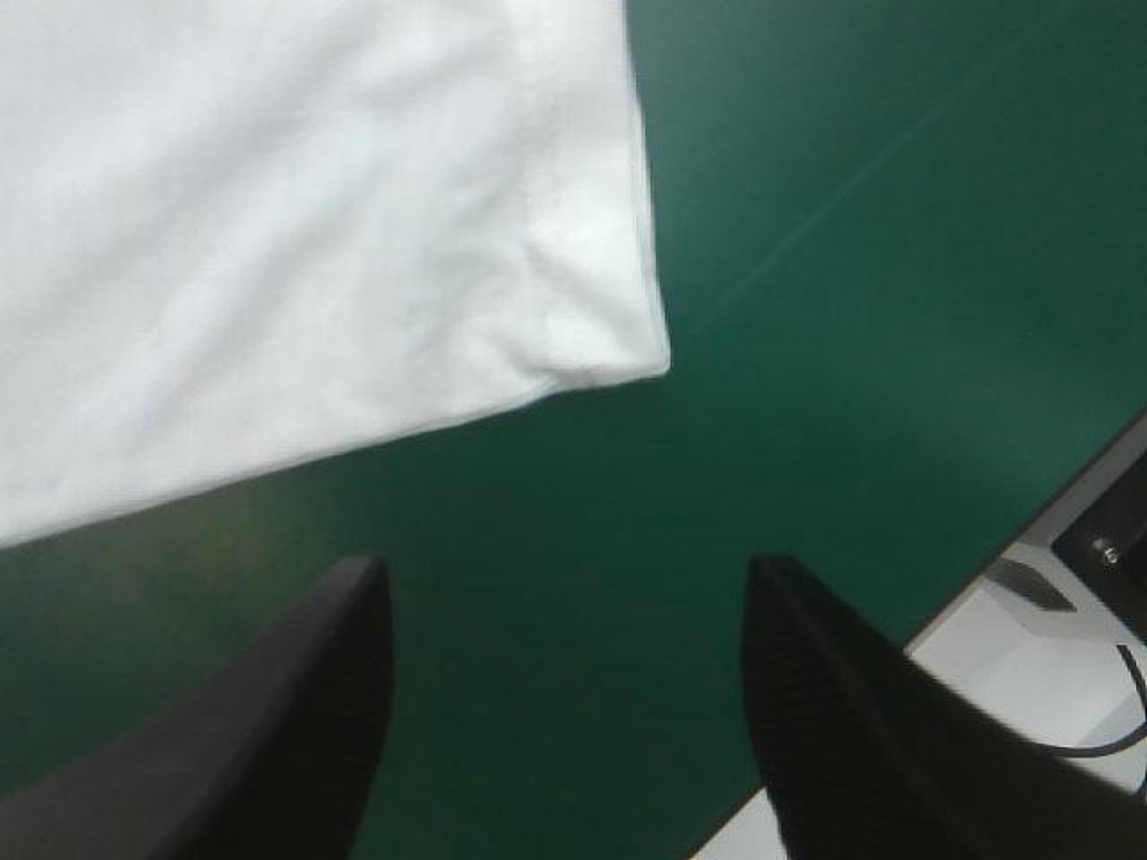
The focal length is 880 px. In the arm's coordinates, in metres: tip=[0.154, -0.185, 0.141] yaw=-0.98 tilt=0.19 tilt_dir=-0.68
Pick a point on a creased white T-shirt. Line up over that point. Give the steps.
Creased white T-shirt: at (309, 228)
Going straight down, the gripper lands at: (520, 459)
Error right in the picture ~ -0.035 m
Error up in the picture ~ 0.046 m
Picture right, in the arm's axes = (cos(yaw), sin(yaw)) = (cos(-0.98), sin(-0.98)) = (0.557, -0.830)
Picture up, in the arm's axes = (-sin(yaw), cos(yaw)) = (0.830, 0.557)
Move = error right * picture right + error up * picture up = -0.035 * (0.557, -0.830) + 0.046 * (0.830, 0.557) = (0.019, 0.055) m
Target = tip + move = (0.154, -0.185) + (0.019, 0.055) = (0.173, -0.130) m
Length of the move = sqrt(0.019**2 + 0.055**2) = 0.058 m
Lined up before the move (within 0.02 m)? 0.058 >= 0.02, so no
